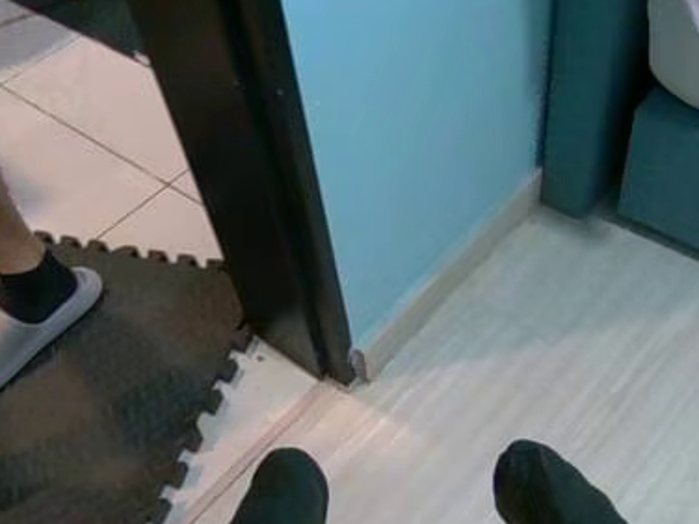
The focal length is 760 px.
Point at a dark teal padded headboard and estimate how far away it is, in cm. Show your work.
Pixel: (595, 19)
Opposite edges: (551, 61), (648, 68)
Size in the image = √((648 - 551)² + (68 - 61)²) = 97 px
Real size ≈ 11.4 cm
Depth = focal length × real size / size in the image = 760 × 11.4 / 97 = 89.3 cm
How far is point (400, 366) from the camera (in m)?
0.984
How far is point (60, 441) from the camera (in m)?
0.951
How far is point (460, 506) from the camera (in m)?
0.865
